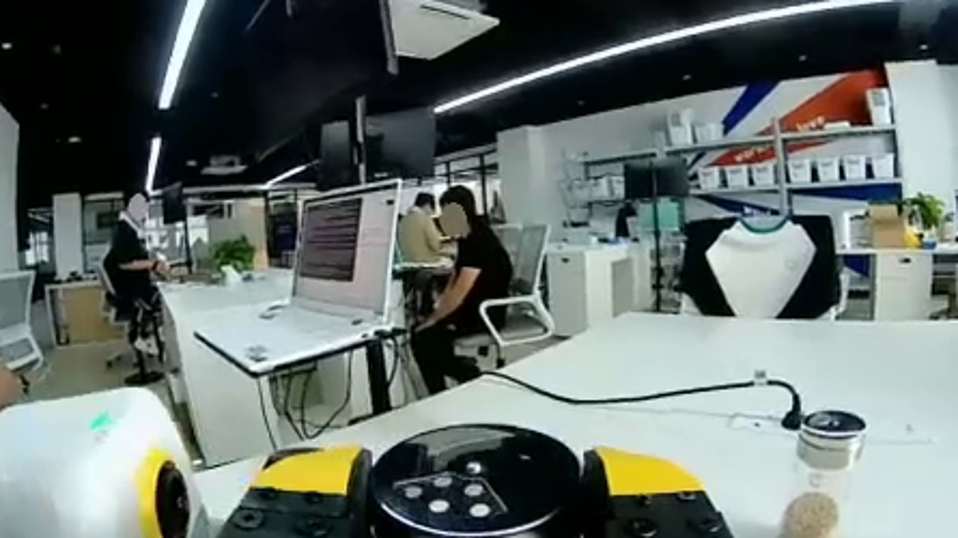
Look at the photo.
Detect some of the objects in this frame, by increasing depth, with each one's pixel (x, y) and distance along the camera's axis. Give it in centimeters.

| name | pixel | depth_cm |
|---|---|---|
| laptop | [341, 287] | 80.9 |
| black and white chair | [786, 267] | 99.3 |
| black hanging monitor | [399, 145] | 205.4 |
| white office chair | [528, 321] | 237.3 |
| green potted plant | [237, 252] | 287.0 |
| white storage bucket | [799, 171] | 378.3 |
| white storage bucket | [763, 175] | 413.3 |

